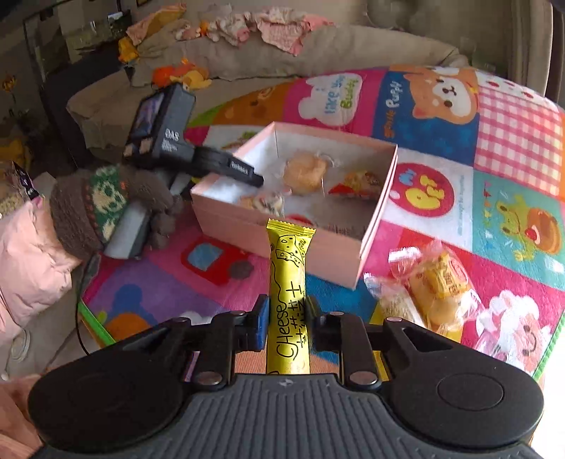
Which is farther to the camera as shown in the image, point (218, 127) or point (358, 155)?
point (218, 127)

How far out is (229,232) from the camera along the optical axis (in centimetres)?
29.2

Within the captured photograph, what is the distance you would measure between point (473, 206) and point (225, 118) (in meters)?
0.56

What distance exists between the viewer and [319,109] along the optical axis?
487 mm

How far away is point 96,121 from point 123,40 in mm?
843

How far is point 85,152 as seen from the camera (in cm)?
157.8

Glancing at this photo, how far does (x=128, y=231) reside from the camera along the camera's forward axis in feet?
0.75

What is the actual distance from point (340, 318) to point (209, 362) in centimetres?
5.0

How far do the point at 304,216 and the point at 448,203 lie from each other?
218mm

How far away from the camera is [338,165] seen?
0.37m

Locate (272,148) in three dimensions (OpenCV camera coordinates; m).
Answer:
(-0.024, -0.143, 0.405)

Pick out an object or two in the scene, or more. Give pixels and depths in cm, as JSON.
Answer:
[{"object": "mat", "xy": [494, 141], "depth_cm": 33.4}, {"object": "brown knitted soft toy", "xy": [102, 208], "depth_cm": 20.4}, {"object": "box", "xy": [235, 231], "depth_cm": 28.6}, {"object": "beige sofa", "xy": [317, 46], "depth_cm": 93.2}, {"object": "yellow Cheese stick packet", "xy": [287, 282], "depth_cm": 13.0}]

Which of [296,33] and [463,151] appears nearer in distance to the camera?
[463,151]

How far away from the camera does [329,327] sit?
95 millimetres

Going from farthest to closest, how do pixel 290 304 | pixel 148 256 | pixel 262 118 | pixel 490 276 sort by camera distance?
pixel 262 118
pixel 148 256
pixel 490 276
pixel 290 304

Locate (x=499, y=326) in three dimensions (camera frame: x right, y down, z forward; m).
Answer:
(0.230, 0.096, 0.205)

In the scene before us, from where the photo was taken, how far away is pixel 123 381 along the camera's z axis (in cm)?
4.8

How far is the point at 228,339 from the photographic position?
0.07m
